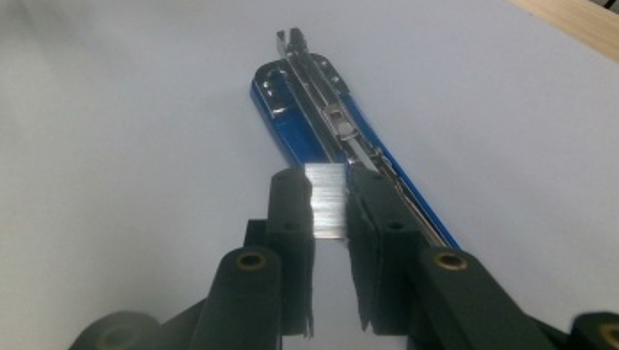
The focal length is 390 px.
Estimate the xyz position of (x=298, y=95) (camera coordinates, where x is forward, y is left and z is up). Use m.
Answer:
(0.227, 0.007, 0.047)

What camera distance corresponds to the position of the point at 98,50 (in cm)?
29.2

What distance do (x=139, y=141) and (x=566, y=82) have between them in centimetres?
29.2

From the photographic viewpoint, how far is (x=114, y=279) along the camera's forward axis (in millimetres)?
185

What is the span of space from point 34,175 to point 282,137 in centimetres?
15.0

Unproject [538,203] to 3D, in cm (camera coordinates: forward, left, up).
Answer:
(21.6, -12.5, -1.6)

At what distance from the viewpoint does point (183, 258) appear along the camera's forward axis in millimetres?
192

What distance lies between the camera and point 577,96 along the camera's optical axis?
266 millimetres

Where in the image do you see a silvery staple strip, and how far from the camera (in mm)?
[325,196], 95 mm

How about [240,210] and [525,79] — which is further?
[525,79]

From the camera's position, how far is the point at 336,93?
0.721ft

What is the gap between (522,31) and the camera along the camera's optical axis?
12.21 inches

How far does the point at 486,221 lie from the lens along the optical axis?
20.8 centimetres

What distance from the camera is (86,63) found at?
0.28 metres

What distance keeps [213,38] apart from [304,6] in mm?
85

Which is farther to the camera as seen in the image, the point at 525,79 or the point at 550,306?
the point at 525,79

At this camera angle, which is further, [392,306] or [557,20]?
[557,20]

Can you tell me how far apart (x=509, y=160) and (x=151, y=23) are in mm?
287
